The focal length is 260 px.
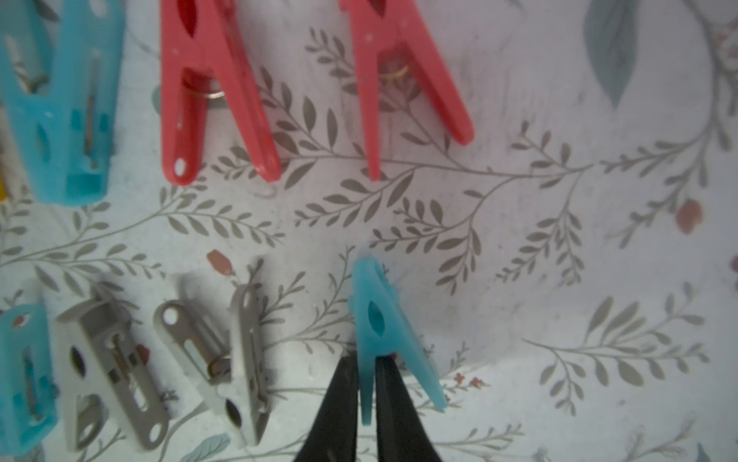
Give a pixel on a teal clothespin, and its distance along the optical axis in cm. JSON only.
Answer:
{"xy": [376, 320], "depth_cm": 8.3}

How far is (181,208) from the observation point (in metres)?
0.09

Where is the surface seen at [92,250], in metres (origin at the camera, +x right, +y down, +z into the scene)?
(-0.095, 0.008, 0.089)

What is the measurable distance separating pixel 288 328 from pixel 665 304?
13.4cm

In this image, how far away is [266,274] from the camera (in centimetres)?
9.0

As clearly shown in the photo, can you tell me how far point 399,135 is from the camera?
0.259ft

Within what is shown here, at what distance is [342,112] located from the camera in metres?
0.08

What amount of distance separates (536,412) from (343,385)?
0.265 feet

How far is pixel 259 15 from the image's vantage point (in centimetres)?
7.2

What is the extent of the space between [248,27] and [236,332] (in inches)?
3.37

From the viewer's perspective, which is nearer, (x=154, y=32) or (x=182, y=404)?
(x=154, y=32)

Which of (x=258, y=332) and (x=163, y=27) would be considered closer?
(x=163, y=27)

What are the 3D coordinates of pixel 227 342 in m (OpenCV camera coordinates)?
(-0.052, 0.041, 0.097)

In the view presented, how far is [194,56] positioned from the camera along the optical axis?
64mm

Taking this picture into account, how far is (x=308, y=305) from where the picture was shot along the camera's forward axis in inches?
3.64

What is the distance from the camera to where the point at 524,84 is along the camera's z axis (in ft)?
0.25

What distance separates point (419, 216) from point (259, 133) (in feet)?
0.17
